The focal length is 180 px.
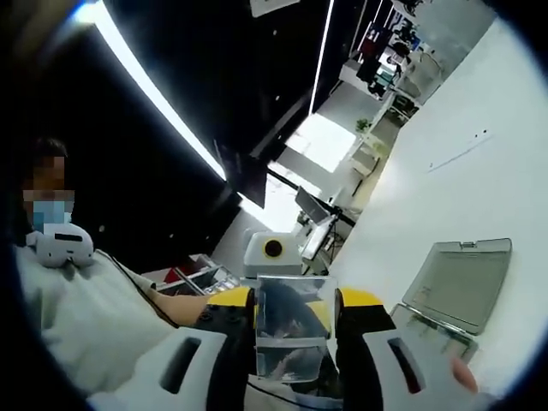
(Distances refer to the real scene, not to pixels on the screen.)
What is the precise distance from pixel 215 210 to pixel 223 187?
1.964ft

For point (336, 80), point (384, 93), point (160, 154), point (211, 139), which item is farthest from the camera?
point (336, 80)

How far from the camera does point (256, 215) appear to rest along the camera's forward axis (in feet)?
15.284

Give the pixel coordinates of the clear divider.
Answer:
[291, 330]

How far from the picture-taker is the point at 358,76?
2.840m

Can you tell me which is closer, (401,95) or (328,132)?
(401,95)

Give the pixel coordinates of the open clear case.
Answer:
(454,286)

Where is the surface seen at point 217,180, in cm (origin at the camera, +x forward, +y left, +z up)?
(345.5, 144.3, 57.2)

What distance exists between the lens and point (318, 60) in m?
3.213

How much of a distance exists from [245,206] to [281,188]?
1.067m

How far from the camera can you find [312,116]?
499.1 cm

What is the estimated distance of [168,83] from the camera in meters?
1.345

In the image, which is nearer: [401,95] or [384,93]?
[401,95]

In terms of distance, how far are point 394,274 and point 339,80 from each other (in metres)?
6.483

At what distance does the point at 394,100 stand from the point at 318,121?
96.62 inches

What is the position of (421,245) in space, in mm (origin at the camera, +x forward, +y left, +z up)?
(306, -288, -80)

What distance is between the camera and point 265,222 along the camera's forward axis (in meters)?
4.598

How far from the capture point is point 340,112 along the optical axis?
4.870 m

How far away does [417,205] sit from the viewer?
0.406 meters
